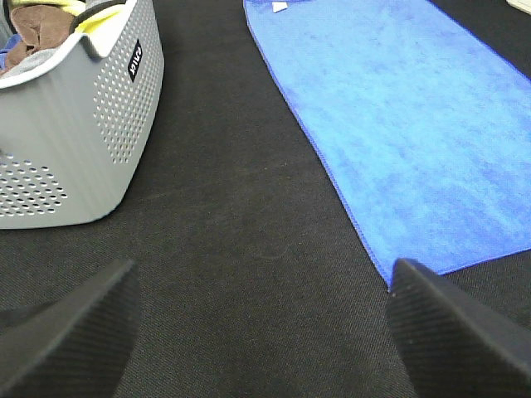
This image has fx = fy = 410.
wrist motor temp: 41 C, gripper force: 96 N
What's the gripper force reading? 96 N
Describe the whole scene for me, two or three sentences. A grey perforated plastic basket holding brown, yellow and other coloured cloth-like items sits at the upper left on a black surface. A light blue cloth is laid flat on the right, with a small white tag near its far end. Two blurry dark shapes, probably the gripper's fingers, show at the bottom edge.
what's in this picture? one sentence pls A wrist-camera view of a flat blue cloth and a grey basket of fabric items on a black surface.
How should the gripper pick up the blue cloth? Pinch it lightly at the near corner and lift slowly so it doesn't drag or bunch up.
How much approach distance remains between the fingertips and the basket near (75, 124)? Around 243 millimeters
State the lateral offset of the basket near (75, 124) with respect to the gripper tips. 156 millimeters to the left
